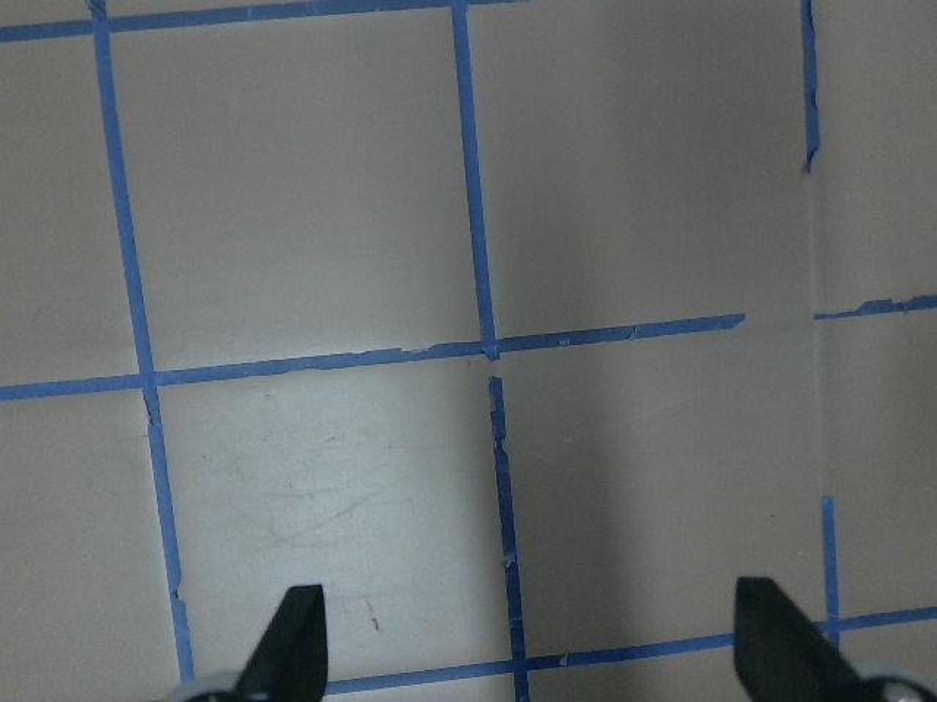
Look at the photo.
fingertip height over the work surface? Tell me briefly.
The fingertips are 326 millimetres off the work surface.
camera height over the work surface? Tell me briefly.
The lens's height over the work surface is 480 millimetres.
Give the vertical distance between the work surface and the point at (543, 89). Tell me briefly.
Relative to the work surface, the height of the point at (543, 89) is 0 millimetres.
